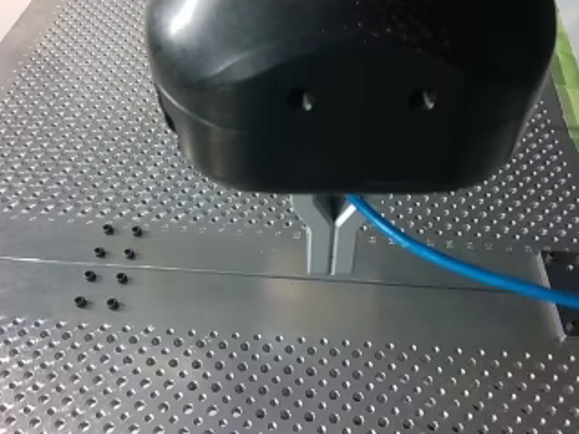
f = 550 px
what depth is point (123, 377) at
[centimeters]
It's about 46.6 centimeters away.
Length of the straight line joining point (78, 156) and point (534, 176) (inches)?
Estimated: 21.0 inches.
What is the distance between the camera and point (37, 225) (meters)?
Looks like 0.579 meters.
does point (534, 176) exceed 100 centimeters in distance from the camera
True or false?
False
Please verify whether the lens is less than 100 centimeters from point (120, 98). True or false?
True
